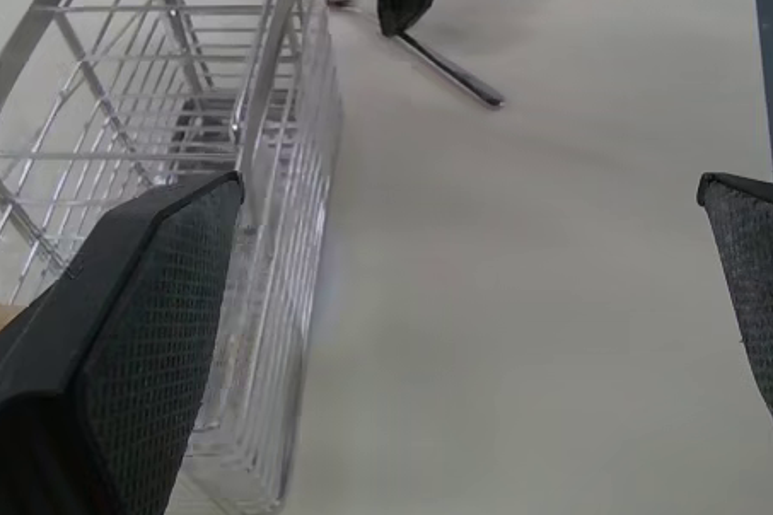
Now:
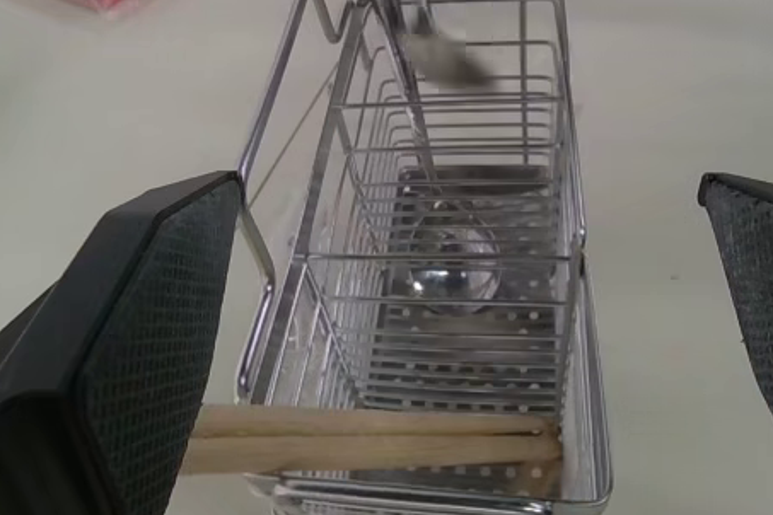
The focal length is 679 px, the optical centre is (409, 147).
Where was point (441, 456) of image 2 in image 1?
hidden
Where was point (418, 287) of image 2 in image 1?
hidden
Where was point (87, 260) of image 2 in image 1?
on the gripper
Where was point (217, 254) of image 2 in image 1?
on the gripper
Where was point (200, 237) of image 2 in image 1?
on the gripper
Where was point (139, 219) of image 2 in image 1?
on the gripper
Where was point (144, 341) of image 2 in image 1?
on the gripper
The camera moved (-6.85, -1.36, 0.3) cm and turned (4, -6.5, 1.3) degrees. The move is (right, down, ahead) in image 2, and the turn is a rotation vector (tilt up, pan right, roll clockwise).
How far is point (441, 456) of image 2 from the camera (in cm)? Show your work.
Same point in image 1: hidden, so can't triangulate
Estimated depth ≈ 19.3 cm
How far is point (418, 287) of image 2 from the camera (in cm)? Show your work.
Same point in image 1: hidden, so can't triangulate
Estimated depth ≈ 30.9 cm
